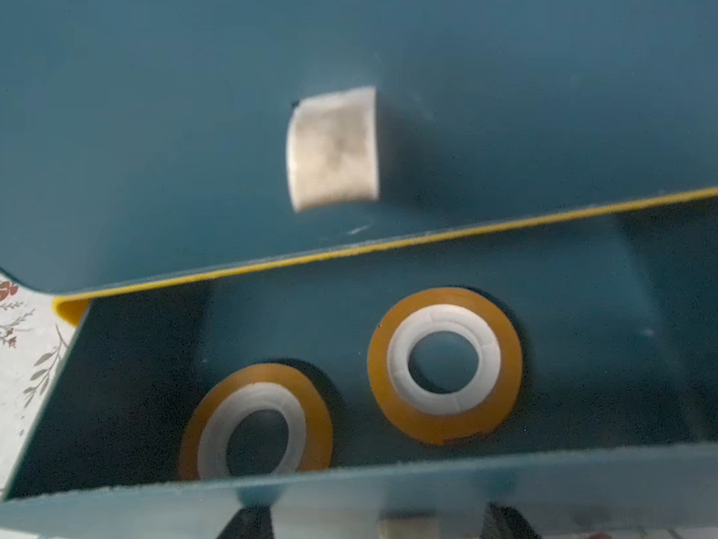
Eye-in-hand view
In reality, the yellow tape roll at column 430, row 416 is 2.2 inches wide.
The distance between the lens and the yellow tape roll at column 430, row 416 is 6.0 inches.
